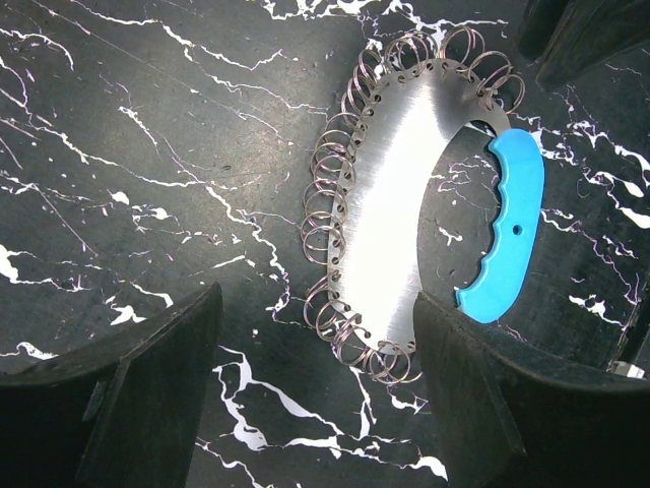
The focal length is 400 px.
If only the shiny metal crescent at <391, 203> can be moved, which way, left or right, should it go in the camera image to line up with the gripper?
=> left
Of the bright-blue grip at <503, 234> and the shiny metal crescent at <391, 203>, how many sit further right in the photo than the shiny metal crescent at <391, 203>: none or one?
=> one
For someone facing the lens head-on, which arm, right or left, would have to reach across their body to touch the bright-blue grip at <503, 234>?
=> right
